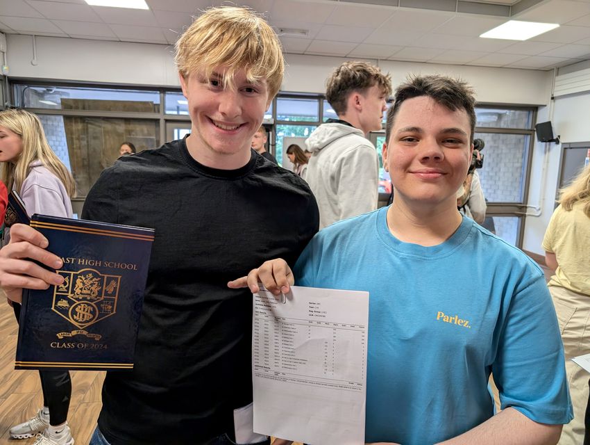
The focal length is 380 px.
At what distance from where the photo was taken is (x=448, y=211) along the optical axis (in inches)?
36.3

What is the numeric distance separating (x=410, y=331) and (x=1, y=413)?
2.75 m

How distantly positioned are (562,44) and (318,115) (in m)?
3.80

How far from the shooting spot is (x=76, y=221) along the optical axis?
30.2 inches

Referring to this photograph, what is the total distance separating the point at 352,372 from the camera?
84 cm

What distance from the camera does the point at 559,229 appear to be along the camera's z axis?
2.05 meters

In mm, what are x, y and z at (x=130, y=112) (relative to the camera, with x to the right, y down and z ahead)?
(-2738, -1827, 6379)

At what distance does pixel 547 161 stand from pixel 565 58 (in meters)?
1.84

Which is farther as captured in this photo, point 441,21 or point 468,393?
point 441,21

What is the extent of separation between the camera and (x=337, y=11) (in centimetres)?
461

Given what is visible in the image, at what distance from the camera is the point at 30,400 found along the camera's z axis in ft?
8.27

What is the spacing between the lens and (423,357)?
0.83m

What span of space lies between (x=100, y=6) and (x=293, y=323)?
525cm

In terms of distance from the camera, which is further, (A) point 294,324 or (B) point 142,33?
(B) point 142,33

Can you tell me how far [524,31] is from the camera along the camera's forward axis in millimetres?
5148

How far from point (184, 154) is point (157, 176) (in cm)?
9

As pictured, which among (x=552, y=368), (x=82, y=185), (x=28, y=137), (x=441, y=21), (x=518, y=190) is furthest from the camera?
(x=518, y=190)

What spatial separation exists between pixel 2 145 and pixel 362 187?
1.99m

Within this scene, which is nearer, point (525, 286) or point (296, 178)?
point (525, 286)

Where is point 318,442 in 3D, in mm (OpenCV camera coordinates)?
(54, 510, 892)

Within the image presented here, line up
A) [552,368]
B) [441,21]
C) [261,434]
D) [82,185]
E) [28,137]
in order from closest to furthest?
[552,368] → [261,434] → [28,137] → [441,21] → [82,185]

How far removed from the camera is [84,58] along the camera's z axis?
5902mm

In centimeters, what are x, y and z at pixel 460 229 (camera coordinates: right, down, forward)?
(39, 2, 91)
